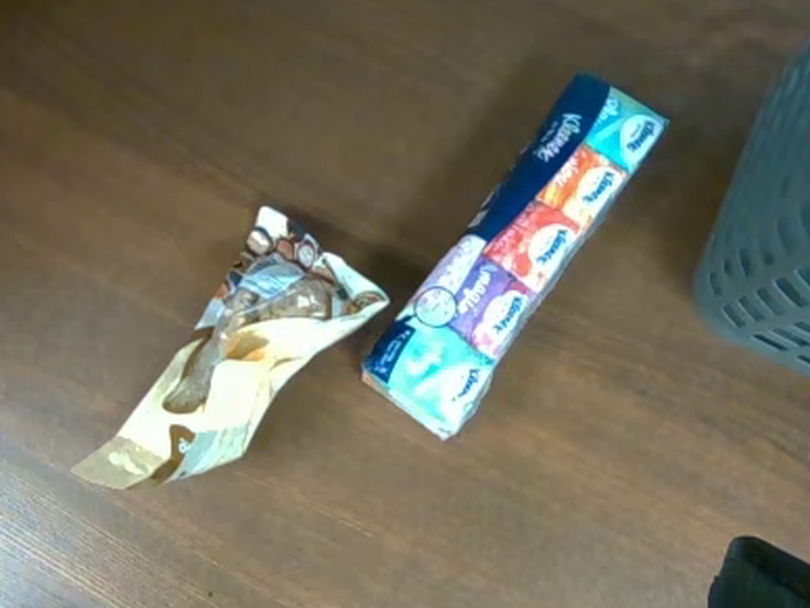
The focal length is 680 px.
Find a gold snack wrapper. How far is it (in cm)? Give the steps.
Location: (293, 301)
Edge pixels: (161, 481), (327, 253)
Apparent size = √((327 - 161)² + (481 - 253)²) = 282 px
Real size ≈ 17.6 cm
Distance from the camera = focal length · real size / apparent size = 680 · 17.6 / 282 = 42.4 cm
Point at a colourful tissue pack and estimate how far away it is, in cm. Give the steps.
Location: (437, 354)
Edge pixels: (473, 219), (557, 281)
Apparent size = √((557 - 473)² + (281 - 219)²) = 104 px
Real size ≈ 6.8 cm
Distance from the camera = focal length · real size / apparent size = 680 · 6.8 / 104 = 44.5 cm
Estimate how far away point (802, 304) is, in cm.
37.4
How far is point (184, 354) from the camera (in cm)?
46.1
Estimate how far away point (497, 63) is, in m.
0.537
